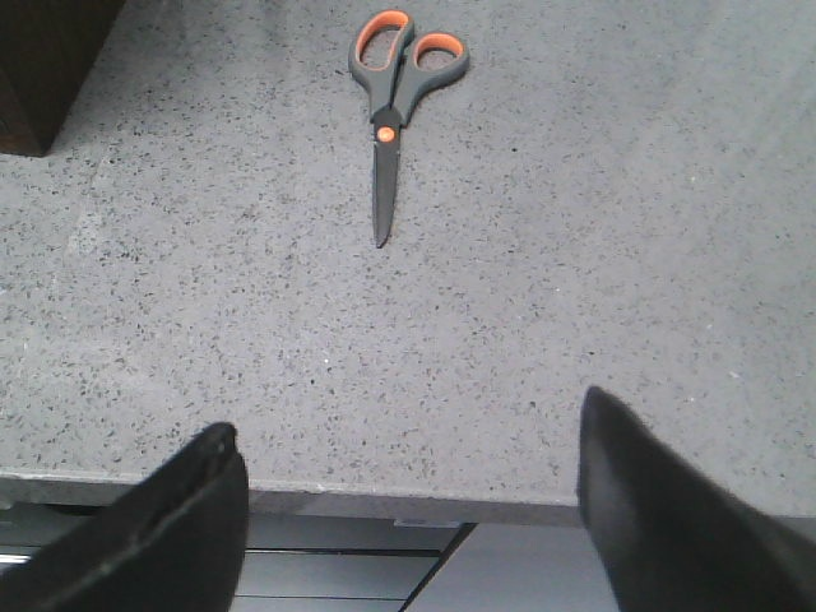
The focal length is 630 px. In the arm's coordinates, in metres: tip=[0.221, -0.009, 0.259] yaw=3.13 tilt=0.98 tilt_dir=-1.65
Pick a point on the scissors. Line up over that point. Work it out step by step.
Scissors: pixel (395, 86)
Where the gripper would land: (381, 607)
Error right in the image ≈ 0.006 m
Error up in the image ≈ 0.300 m
Image right, in the arm's axes = (cos(yaw), sin(yaw)) = (cos(3.13), sin(3.13)) = (-1.000, 0.012)
Image up, in the arm's axes = (-sin(yaw), cos(yaw)) = (-0.012, -1.000)
Move = error right · image right + error up · image up = 0.006 · (-1.000, 0.012) + 0.300 · (-0.012, -1.000) = (-0.010, -0.300) m
Goal = tip + move = (0.221, -0.009) + (-0.010, -0.300) = (0.211, -0.309) m
Length of the move = √((-0.010)² + (-0.300)²) = 0.300 m
Already lined up (within 0.02 m)? 0.300 ≥ 0.02, so no
